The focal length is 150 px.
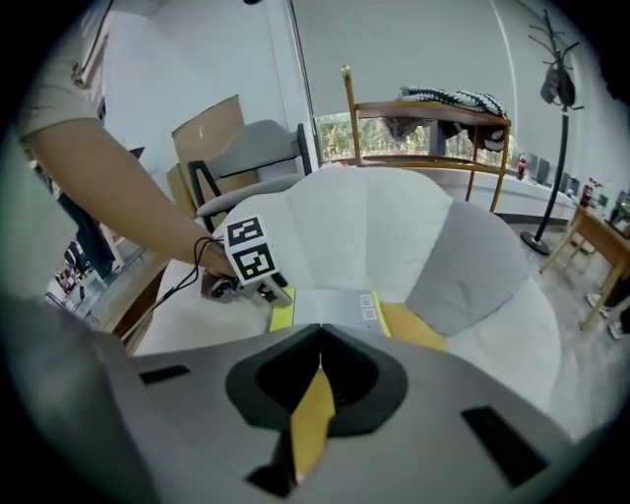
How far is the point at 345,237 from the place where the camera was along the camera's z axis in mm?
372

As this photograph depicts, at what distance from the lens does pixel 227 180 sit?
82.6 cm

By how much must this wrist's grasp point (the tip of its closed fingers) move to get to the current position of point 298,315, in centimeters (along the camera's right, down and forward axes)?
(-3.8, 8.3, 19.9)

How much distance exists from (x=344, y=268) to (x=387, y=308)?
0.15m

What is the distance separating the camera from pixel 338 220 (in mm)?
372

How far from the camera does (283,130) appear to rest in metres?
0.61

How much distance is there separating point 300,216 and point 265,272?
0.657 feet

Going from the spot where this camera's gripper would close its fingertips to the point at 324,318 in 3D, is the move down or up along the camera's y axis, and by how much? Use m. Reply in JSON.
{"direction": "down", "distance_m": 0.090}

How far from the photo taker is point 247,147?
639 millimetres

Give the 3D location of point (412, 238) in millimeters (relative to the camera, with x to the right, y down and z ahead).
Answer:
(223, -33, 322)

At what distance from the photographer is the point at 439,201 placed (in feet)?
1.00

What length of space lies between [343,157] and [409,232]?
0.90 metres

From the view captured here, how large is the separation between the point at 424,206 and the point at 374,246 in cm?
16.4

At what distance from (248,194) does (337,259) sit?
363mm

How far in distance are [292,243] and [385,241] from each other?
233 millimetres

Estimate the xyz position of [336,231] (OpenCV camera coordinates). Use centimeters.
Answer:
(4.2, -5.2, 37.4)

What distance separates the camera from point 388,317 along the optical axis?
1.049 ft

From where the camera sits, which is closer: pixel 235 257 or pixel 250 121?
pixel 235 257

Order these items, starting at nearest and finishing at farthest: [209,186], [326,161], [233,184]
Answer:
[209,186]
[233,184]
[326,161]

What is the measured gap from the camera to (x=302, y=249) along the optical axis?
0.38 meters

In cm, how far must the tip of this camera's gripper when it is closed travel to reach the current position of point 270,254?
14.7

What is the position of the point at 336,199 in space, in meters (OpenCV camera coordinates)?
(0.043, -0.139, 0.376)

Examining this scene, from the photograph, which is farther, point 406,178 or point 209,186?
point 209,186

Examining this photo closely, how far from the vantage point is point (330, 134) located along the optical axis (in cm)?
87.5

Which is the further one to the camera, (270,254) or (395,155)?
(395,155)

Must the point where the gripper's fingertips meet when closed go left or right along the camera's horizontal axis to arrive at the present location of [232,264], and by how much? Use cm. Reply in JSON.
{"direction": "left", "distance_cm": 12.4}

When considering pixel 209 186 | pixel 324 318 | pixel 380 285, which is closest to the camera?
pixel 324 318
